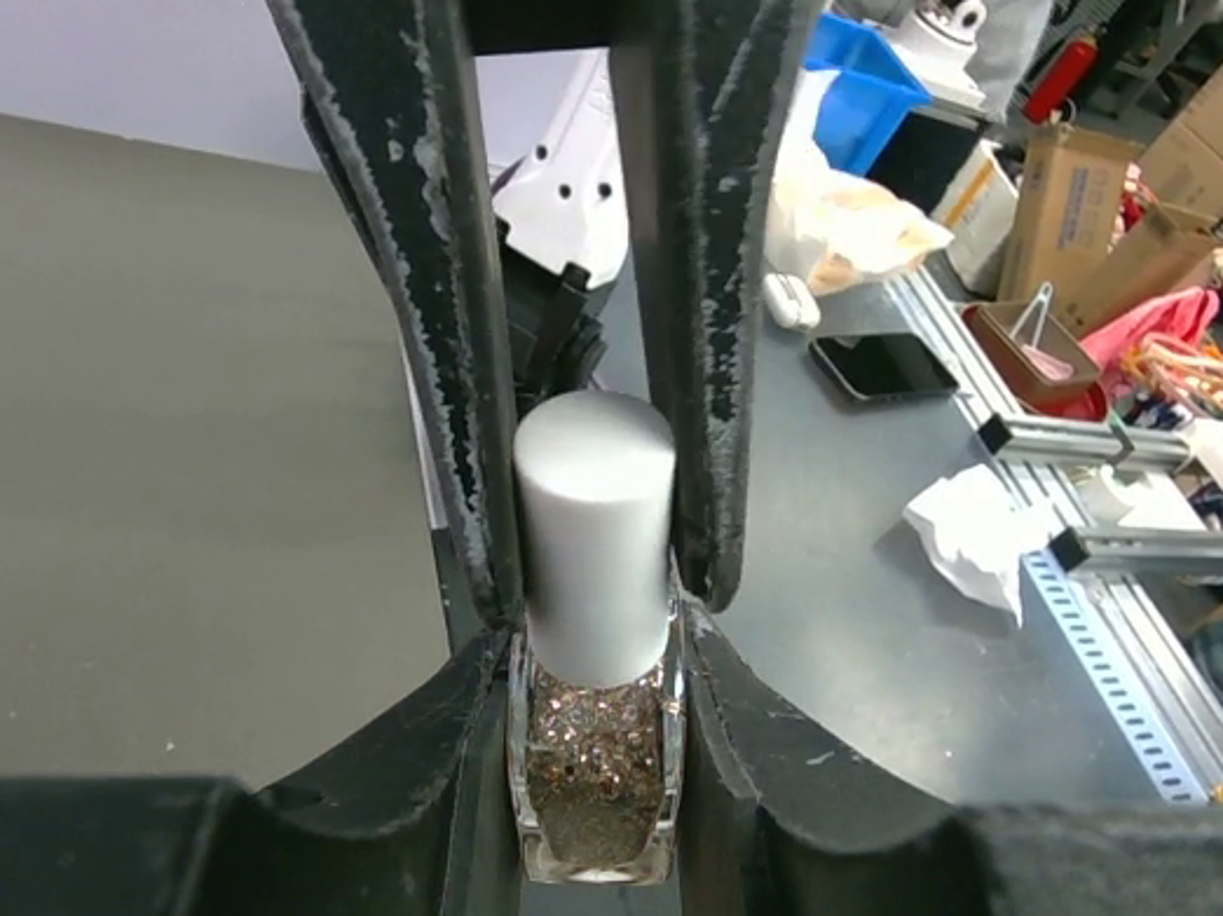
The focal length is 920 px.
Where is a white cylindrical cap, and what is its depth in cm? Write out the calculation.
Location: (593, 453)
Edge pixels: (525, 539), (666, 539)
Apparent span = 666 - 525 = 141 px
Physical span ≈ 1.3 cm
Depth = focal length · physical span / apparent span = 920 · 1.3 / 141 = 8.5 cm
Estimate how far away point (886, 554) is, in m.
0.659
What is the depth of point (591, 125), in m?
0.425
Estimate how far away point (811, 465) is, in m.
0.690
